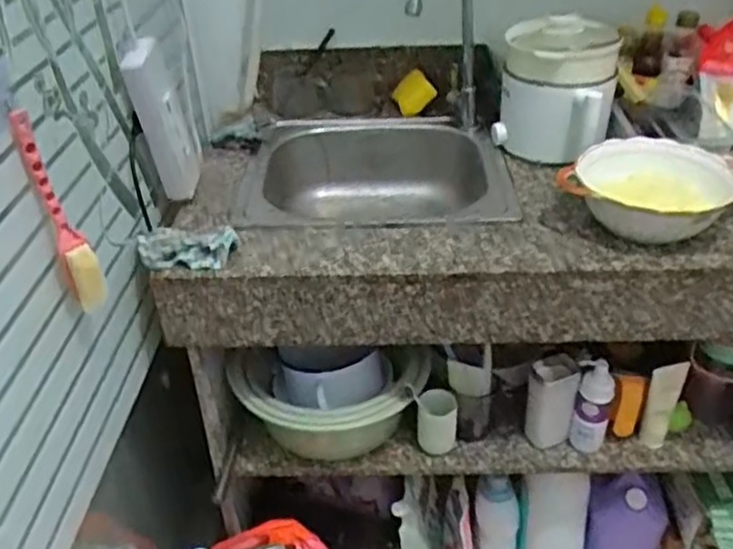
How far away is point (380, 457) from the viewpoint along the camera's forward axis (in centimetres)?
110.5

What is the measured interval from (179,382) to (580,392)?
586 mm

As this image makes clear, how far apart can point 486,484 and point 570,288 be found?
52.2 centimetres

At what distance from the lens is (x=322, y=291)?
2.858ft

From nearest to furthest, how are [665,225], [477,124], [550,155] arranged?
[665,225], [550,155], [477,124]

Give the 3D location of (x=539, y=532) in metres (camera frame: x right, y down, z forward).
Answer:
(0.319, 0.475, 1.298)

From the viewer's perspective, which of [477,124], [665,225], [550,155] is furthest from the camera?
[477,124]

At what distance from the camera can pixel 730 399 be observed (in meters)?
1.088

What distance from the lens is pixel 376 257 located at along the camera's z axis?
0.903 m

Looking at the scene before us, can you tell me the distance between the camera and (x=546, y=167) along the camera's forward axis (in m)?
1.102

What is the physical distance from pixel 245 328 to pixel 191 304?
8.2cm

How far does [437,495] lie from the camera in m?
1.288

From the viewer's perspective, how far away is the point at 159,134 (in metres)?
0.938

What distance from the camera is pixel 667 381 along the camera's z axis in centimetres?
104.5

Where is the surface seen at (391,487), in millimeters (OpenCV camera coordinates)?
(49, 420, 1385)

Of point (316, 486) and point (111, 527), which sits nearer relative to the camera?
point (111, 527)

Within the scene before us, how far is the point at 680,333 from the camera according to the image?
0.922 meters

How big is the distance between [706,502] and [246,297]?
875 mm

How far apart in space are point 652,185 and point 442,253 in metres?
0.294

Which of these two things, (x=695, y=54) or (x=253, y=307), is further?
(x=695, y=54)

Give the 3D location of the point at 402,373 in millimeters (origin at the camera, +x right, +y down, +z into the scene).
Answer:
(55, 151, 1077)

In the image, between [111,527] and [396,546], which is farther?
[396,546]

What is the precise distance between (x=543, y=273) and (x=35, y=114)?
0.595 meters
